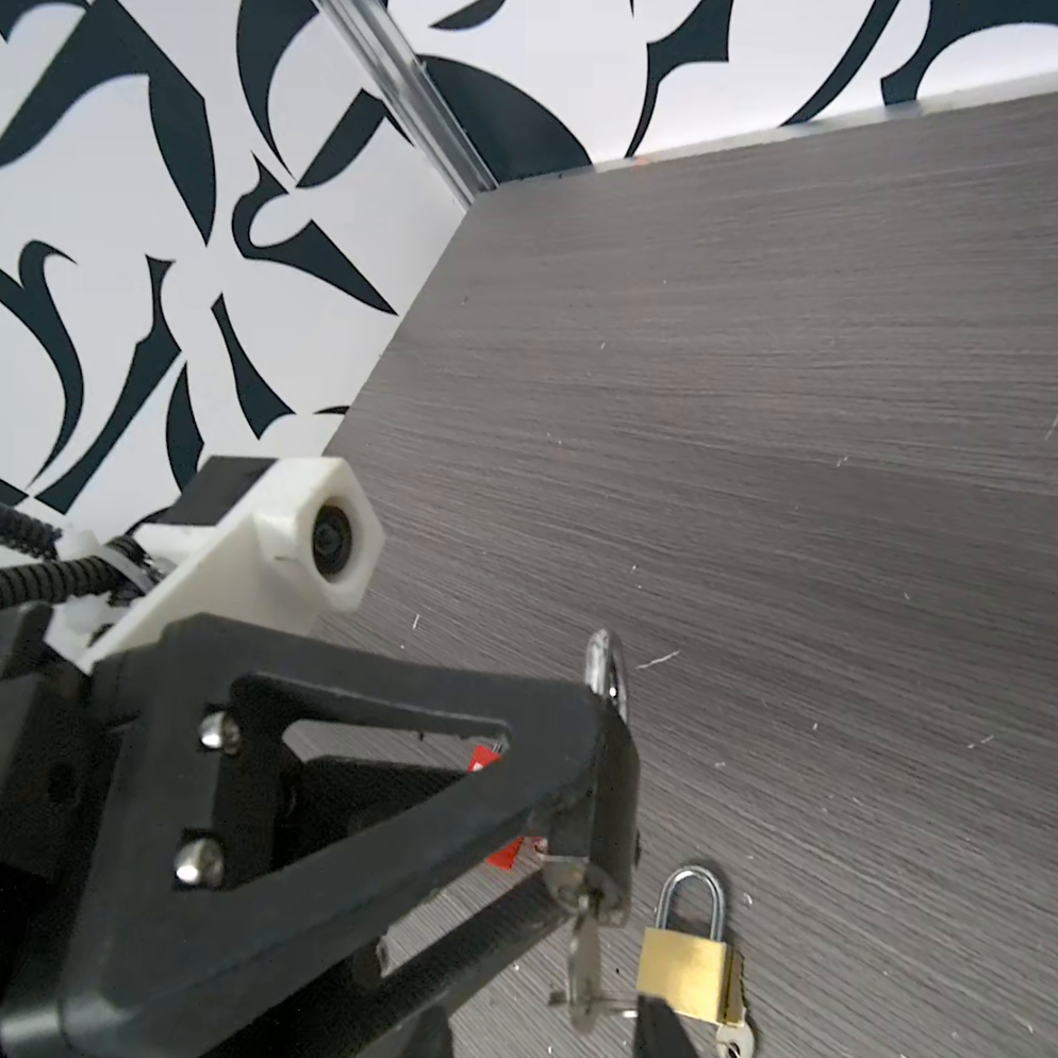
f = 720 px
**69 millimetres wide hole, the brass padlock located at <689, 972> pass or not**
Yes

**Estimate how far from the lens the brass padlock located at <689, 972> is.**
About 274 millimetres

